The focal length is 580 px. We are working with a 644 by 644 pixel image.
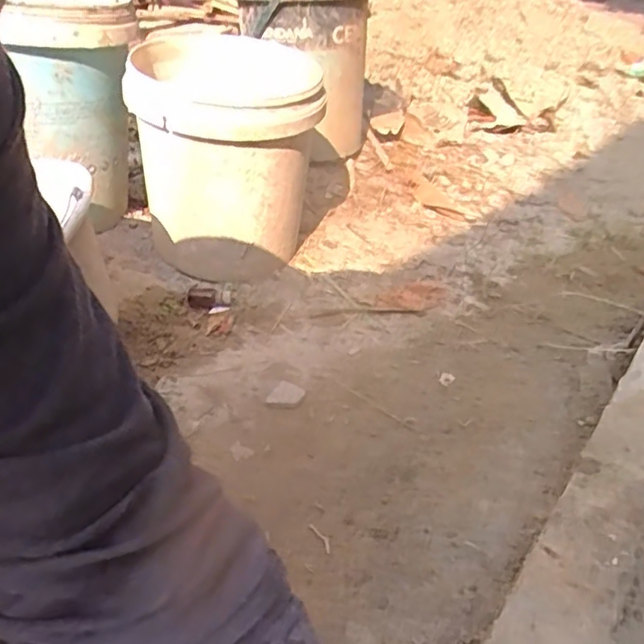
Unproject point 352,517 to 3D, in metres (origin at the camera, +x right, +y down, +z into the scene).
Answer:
(0.033, 0.213, 0.635)

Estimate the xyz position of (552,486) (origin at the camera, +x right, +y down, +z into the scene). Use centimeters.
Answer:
(27.2, 19.4, 68.8)

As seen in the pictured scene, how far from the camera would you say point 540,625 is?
0.44 m

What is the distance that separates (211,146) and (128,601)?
700 mm

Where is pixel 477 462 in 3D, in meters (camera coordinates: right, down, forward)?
(0.190, 0.173, 0.716)

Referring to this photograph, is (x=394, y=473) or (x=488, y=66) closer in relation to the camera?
(x=394, y=473)

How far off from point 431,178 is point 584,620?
45.23 inches

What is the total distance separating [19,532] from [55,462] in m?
0.03

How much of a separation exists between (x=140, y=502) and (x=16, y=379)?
0.07 metres

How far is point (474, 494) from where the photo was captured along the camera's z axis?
2.202ft

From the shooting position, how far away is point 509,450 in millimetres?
736

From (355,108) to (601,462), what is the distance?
3.425 feet

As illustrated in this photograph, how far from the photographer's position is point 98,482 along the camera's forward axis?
0.21 metres

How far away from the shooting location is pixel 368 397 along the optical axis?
31.23 inches

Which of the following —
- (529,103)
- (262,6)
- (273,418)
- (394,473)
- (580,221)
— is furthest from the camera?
(529,103)

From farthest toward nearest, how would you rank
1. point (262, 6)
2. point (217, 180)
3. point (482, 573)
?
1. point (262, 6)
2. point (217, 180)
3. point (482, 573)

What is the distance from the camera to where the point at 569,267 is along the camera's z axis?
3.712 feet

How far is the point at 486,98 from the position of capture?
2.02m

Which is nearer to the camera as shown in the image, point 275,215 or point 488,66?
point 275,215

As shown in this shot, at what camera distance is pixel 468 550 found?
61.1 centimetres

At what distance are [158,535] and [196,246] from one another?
2.516 feet

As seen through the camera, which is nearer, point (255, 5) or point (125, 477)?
point (125, 477)

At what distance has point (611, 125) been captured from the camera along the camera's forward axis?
2.06 m
